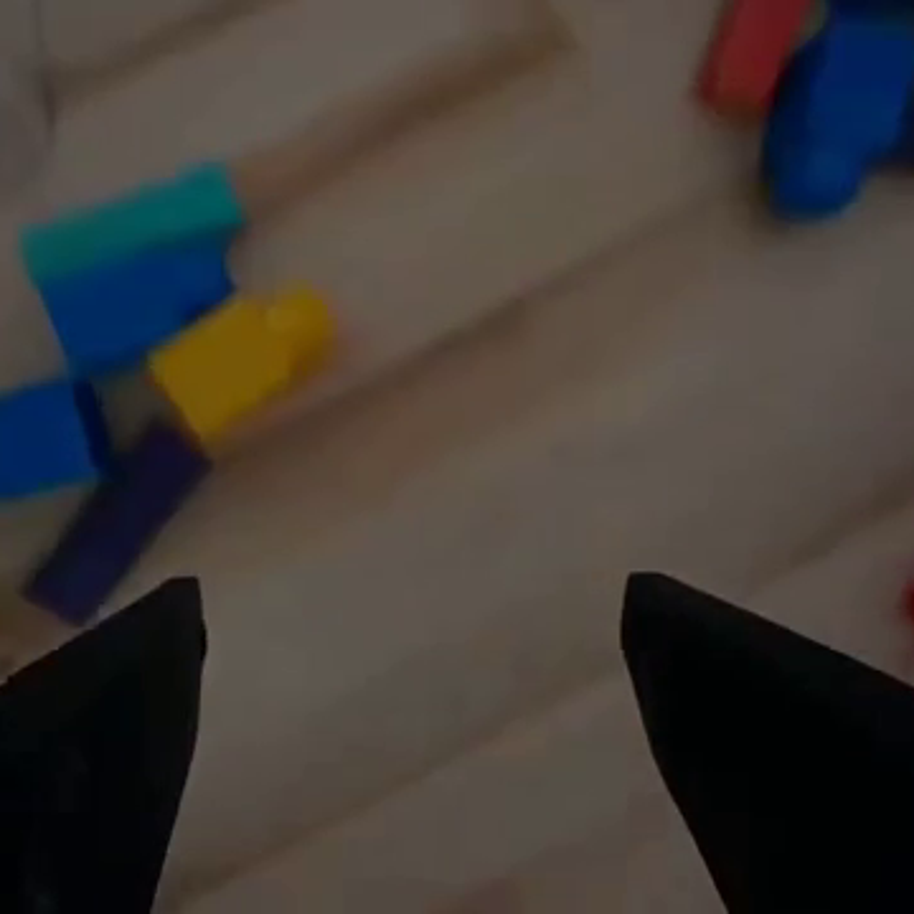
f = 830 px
Which way should the camera turn, left or right, for the purple bar @ (110, 524) to still be visible after whatever is at the centre of the current view has left the frame?
left
Turn this photo upside down. Is the gripper then to the right or left of the teal block @ (128, 224)?
left
